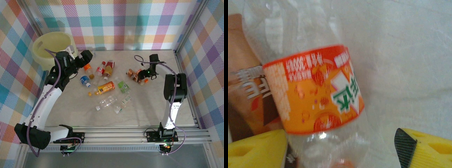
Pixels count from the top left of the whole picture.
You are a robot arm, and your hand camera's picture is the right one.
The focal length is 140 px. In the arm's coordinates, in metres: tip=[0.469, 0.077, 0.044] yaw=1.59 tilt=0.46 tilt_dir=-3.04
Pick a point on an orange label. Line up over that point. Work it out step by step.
Orange label: pixel (315, 101)
Spot straight below the gripper: (341, 124)
Offset right in the image ≈ -0.010 m
Offset up in the image ≈ 0.027 m
Image right, in the arm's axes = (cos(yaw), sin(yaw)) = (cos(1.59), sin(1.59)) = (-0.019, 1.000)
Image up, in the arm's axes = (-sin(yaw), cos(yaw)) = (-1.000, -0.019)
Move = offset right × image right + offset up × image up = -0.010 × (-0.019, 1.000) + 0.027 × (-1.000, -0.019) = (-0.027, -0.011) m
Target = tip + move = (0.469, 0.077) + (-0.027, -0.011) = (0.442, 0.066) m
Length of the move = √((-0.027)² + (-0.011)²) = 0.029 m
Lined up to begin with (within 0.02 m)? 0.029 ≥ 0.02, so no
